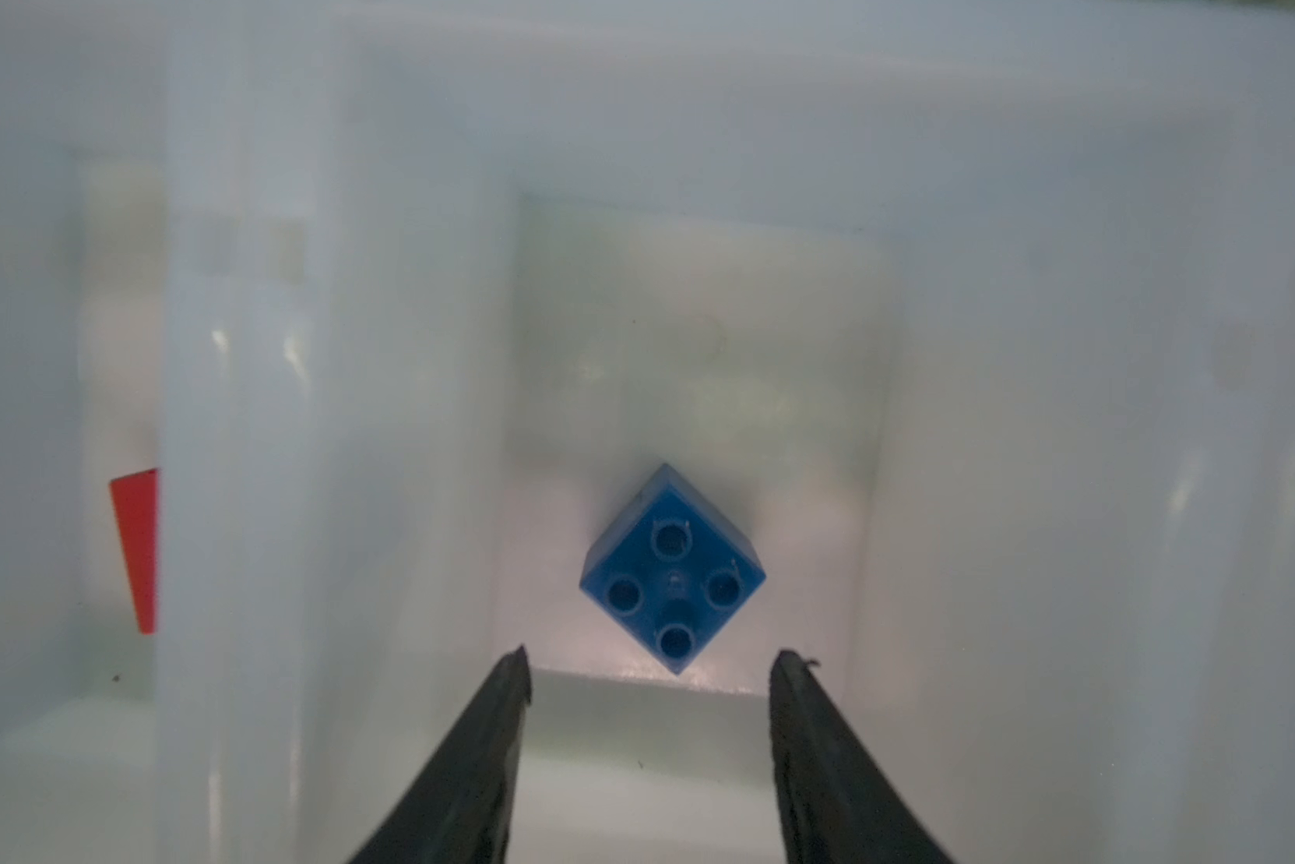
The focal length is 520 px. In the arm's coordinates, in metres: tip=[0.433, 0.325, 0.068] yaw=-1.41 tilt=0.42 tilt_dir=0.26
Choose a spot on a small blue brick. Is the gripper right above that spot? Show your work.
Small blue brick: pixel (673, 573)
Going straight down, the gripper lands at: (643, 608)
Gap right in the picture ≈ 0.006 m
Gap up in the picture ≈ 0.007 m
Picture right, in the arm's axes = (cos(yaw), sin(yaw)) = (cos(-1.41), sin(-1.41)) = (0.160, -0.987)
Picture up, in the arm's axes = (-sin(yaw), cos(yaw)) = (0.987, 0.160)
Move = gap right * picture right + gap up * picture up = 0.006 * (0.160, -0.987) + 0.007 * (0.987, 0.160) = (0.008, -0.005) m
Target = tip + move = (0.433, 0.325) + (0.008, -0.005) = (0.441, 0.320) m
Distance to move = sqrt(0.008^2 + (-0.005)^2) = 0.009 m
Lined up (within 0.02 m)? 0.009 < 0.02, so yes
